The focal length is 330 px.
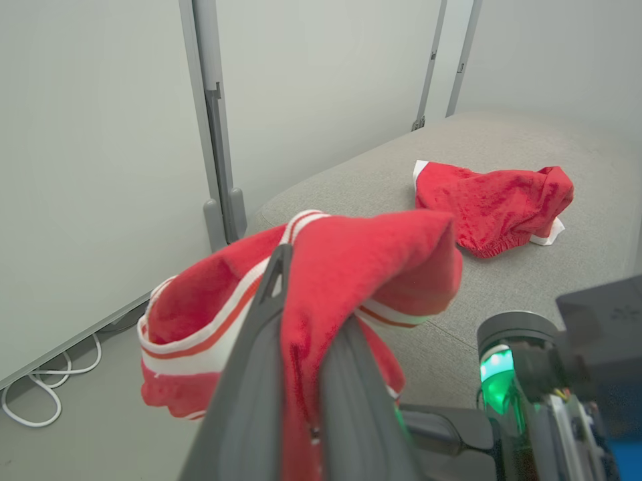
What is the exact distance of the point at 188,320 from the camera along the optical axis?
0.13 metres

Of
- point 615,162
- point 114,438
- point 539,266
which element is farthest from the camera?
point 615,162

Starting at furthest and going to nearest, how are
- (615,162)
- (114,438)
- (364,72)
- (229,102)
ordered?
(364,72) → (615,162) → (229,102) → (114,438)

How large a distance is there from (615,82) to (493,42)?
0.43 meters

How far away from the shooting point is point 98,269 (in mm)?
636

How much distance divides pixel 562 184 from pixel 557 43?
111.2cm

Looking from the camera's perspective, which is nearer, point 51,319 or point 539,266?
point 539,266

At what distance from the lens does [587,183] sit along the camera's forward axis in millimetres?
661

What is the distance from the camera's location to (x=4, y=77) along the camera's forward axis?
408 millimetres

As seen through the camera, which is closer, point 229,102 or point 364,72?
point 229,102

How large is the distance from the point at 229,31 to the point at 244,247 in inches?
27.26

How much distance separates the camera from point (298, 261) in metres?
0.09

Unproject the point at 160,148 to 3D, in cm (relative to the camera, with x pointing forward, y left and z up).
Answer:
(63.6, 32.1, 18.5)

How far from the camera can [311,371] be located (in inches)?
2.61

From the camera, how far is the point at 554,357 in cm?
9.2

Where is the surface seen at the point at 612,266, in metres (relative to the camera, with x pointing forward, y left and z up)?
(0.466, -0.416, -0.037)

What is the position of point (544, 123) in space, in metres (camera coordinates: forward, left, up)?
(1.054, -0.726, 0.379)

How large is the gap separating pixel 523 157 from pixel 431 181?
1.292 ft

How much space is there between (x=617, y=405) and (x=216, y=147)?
779 mm

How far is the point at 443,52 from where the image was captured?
1333 mm

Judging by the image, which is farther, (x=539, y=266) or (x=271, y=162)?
(x=271, y=162)

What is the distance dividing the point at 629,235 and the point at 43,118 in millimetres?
964

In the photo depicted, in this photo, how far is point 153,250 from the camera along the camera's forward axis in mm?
721
